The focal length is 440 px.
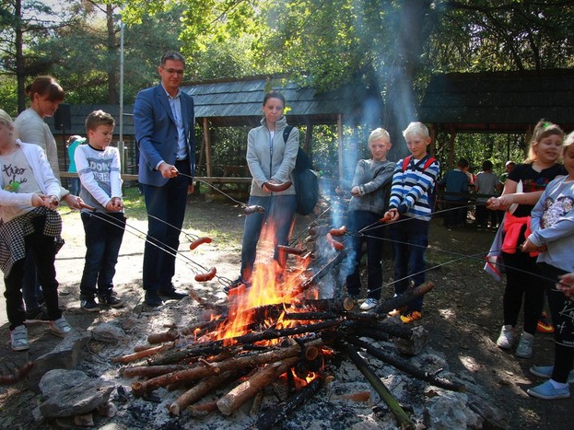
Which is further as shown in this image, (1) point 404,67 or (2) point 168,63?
(1) point 404,67

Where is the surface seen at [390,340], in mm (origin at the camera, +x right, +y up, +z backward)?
(858, -1043, -3630)

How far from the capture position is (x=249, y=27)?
9.96m

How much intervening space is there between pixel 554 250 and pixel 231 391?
2596 millimetres

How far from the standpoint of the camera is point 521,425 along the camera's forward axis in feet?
9.56

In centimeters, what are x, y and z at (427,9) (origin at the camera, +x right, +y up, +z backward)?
(237, 346, -735)

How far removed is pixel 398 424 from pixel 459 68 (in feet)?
44.8

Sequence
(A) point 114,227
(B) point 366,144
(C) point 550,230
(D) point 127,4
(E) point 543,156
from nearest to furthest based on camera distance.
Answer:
(C) point 550,230 < (E) point 543,156 < (A) point 114,227 < (D) point 127,4 < (B) point 366,144

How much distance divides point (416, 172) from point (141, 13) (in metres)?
8.05

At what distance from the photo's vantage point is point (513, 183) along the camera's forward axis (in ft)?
13.1

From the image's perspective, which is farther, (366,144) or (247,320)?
(366,144)

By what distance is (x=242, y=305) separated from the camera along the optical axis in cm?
362

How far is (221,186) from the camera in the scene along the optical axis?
1644 centimetres

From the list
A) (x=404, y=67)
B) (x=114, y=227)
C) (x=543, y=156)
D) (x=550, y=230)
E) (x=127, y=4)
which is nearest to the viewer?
(x=550, y=230)

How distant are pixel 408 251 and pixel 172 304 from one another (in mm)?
2563

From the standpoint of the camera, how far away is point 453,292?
5752 millimetres

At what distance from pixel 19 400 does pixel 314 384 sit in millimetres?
1953

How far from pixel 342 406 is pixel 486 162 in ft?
36.2

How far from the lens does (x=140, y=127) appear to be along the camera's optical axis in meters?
4.52

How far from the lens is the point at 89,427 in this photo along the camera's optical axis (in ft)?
8.25

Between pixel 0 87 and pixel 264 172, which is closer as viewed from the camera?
pixel 264 172

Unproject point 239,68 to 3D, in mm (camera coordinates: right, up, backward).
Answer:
(-2854, 8720, -25988)

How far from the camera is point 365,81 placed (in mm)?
12685
